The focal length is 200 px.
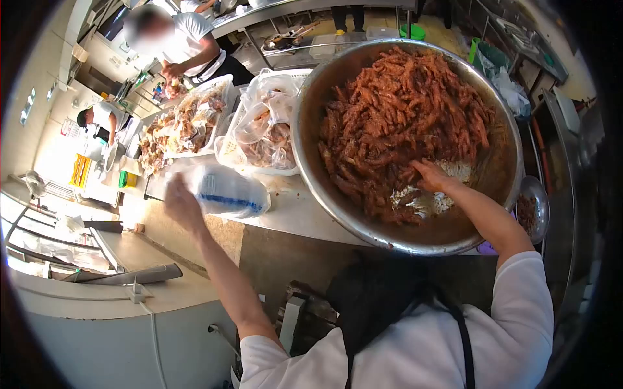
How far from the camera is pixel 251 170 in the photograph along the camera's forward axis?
61.7 cm

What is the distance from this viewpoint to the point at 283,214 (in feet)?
2.27

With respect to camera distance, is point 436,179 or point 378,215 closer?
point 436,179

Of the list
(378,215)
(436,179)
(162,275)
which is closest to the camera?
(436,179)

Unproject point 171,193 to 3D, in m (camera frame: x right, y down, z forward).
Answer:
(-0.272, 0.010, 0.343)

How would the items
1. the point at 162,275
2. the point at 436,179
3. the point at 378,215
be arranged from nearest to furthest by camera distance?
1. the point at 436,179
2. the point at 378,215
3. the point at 162,275

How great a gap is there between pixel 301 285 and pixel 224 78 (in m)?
1.33

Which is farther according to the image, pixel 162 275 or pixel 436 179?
pixel 162 275

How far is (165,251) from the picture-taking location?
1.86 m

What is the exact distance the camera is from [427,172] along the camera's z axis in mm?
459

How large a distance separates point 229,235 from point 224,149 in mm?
1224

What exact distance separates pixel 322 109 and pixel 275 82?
8.20 inches

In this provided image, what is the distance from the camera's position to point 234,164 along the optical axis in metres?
0.64

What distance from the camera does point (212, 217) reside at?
186.3 cm

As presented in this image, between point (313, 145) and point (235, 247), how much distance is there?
1419 mm

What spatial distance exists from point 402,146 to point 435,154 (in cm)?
15.7

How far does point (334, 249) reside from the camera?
1.38 m

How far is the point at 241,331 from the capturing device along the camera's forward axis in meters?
0.31

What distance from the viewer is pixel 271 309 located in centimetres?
132.9

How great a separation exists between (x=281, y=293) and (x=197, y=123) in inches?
50.64

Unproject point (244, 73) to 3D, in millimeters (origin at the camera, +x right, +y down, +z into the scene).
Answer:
(-406, -782, 1144)

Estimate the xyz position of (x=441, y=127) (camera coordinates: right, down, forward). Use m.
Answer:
(0.414, -0.185, 0.477)
